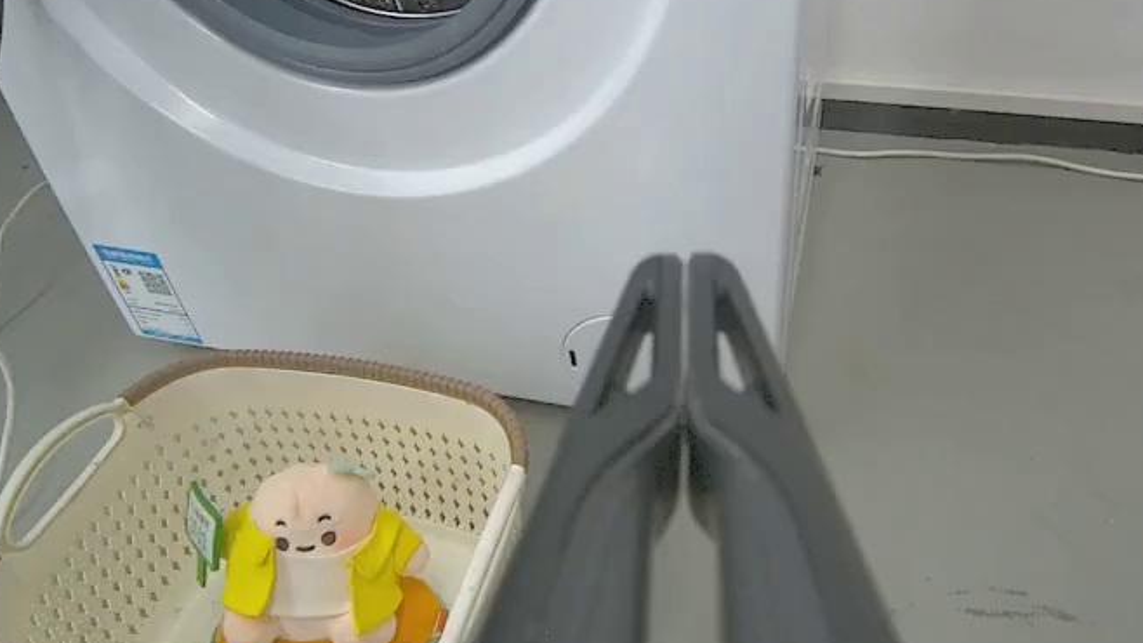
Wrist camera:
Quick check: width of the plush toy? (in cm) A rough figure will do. 11 centimetres
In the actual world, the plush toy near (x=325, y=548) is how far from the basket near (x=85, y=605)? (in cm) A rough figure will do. 18 centimetres
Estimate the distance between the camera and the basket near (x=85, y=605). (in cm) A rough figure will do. 53 centimetres
